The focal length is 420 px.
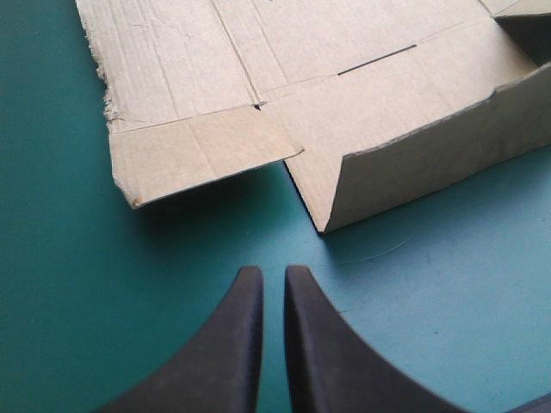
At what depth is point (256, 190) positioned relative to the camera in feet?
0.831

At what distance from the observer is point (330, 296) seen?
22.2 centimetres

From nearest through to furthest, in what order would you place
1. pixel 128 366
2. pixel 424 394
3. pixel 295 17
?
pixel 424 394 → pixel 128 366 → pixel 295 17

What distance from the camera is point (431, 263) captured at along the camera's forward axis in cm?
22.4

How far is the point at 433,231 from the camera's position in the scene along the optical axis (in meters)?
0.230

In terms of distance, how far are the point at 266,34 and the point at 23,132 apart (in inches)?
7.21

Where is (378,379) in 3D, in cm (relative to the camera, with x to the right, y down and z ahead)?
(1.6, 3.0, 6.7)

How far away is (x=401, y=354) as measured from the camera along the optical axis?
0.207 meters

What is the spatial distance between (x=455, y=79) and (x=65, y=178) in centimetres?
25.6

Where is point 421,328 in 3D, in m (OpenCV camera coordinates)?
(0.073, 0.070, 0.211)

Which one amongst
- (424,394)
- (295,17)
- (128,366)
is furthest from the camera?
(295,17)

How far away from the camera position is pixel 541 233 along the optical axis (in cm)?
22.3

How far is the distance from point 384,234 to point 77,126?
21.6 centimetres

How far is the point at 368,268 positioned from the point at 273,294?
2.07 inches

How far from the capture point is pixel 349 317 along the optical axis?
217 millimetres

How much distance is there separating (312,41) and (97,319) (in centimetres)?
22.2

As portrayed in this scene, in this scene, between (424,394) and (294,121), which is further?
(294,121)

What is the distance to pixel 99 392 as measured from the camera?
21.6cm

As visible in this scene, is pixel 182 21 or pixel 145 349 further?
pixel 182 21

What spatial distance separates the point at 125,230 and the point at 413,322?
0.168 metres

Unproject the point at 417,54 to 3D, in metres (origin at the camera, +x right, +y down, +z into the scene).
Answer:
(0.095, -0.086, 0.280)

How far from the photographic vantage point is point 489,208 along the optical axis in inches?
9.12

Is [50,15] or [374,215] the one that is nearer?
[374,215]
